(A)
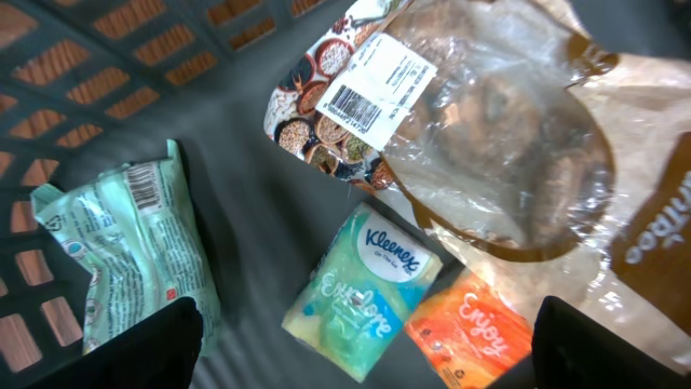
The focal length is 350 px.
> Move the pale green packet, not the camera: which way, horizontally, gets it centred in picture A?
right
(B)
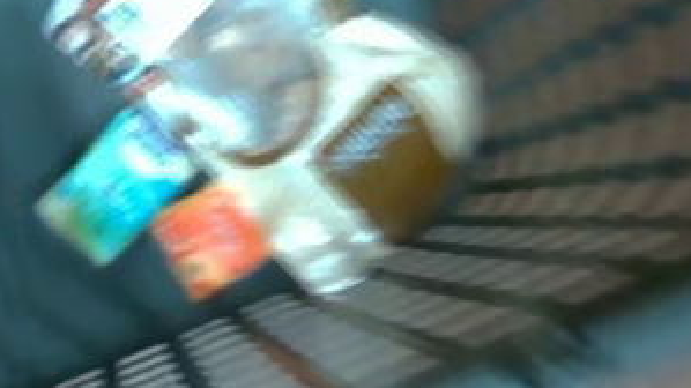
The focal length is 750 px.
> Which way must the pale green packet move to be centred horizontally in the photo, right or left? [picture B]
right
